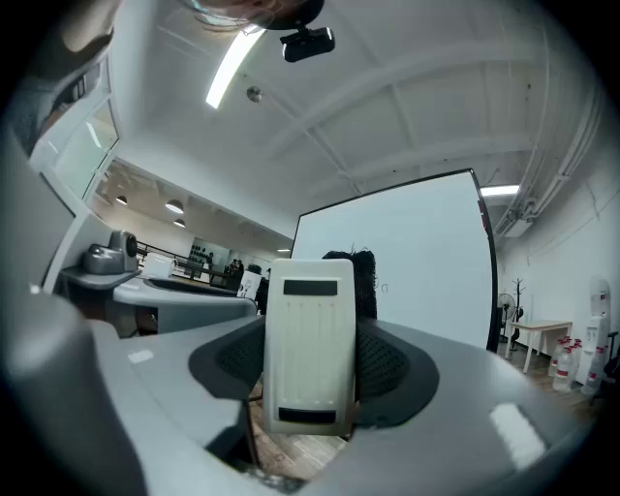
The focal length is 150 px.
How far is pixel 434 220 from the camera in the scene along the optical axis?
0.550 meters

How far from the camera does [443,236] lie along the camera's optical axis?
19.83 inches

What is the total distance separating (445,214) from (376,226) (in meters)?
0.356

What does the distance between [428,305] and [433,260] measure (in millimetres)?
192

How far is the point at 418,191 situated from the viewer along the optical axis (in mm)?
646

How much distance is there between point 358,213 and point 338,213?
16.8 cm

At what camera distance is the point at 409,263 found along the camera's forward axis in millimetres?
597

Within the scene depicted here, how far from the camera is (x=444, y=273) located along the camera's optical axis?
1.541 ft

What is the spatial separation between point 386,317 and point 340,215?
0.692m

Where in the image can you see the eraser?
[308, 350]

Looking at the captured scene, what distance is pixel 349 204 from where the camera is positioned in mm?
967

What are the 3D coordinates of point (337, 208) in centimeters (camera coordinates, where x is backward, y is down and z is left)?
(-103.8, -27.7, -18.4)

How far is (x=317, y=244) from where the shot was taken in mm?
1089

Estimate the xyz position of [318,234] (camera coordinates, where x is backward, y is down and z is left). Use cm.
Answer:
(-110.9, -9.0, -4.5)

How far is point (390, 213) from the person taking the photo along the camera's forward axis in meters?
0.734
